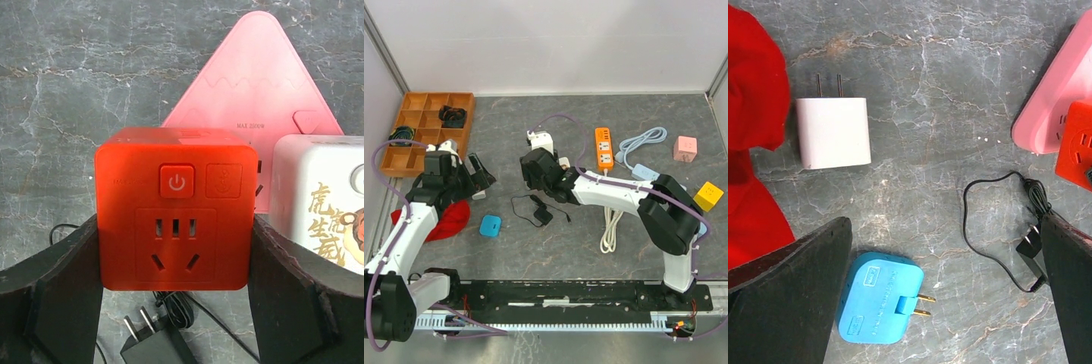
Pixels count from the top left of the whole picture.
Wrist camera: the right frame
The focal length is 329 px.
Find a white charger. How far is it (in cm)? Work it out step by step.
Position in the image: (833, 131)
Opposite edges: (797, 124), (867, 117)
Span in the image = sqrt((867 - 797)^2 + (124 - 117)^2) = 70 px
True span: about 4.0 cm
Distance from the camera = focal length * true span / span in the image = 329 * 4.0 / 70 = 18.8 cm
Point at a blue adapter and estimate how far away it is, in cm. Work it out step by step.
Position in the image: (876, 300)
Opposite edges: (881, 344), (884, 253)
Span in the image = sqrt((884 - 881)^2 + (344 - 253)^2) = 91 px
True span: about 7.0 cm
Distance from the camera = focal length * true span / span in the image = 329 * 7.0 / 91 = 25.3 cm
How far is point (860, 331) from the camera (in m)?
0.238
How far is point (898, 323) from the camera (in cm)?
25.2
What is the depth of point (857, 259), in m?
0.237
